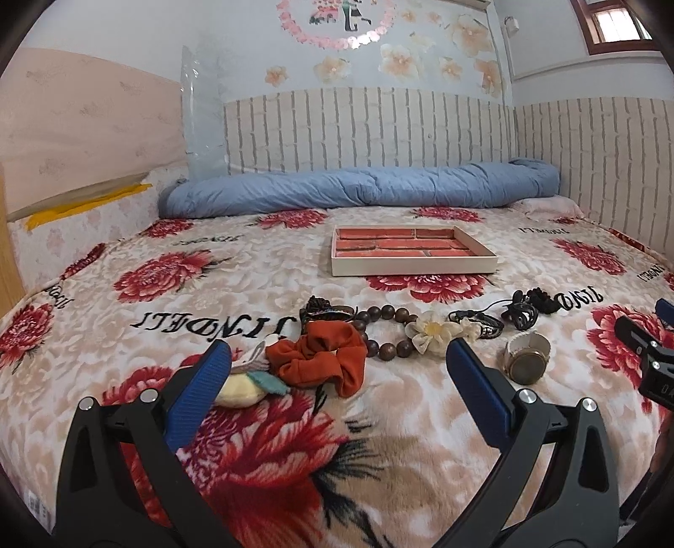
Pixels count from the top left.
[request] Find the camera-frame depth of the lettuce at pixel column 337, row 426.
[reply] not in the image
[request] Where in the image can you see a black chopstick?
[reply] black chopstick not found
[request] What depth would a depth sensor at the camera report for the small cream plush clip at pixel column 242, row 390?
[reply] 19.0 centimeters
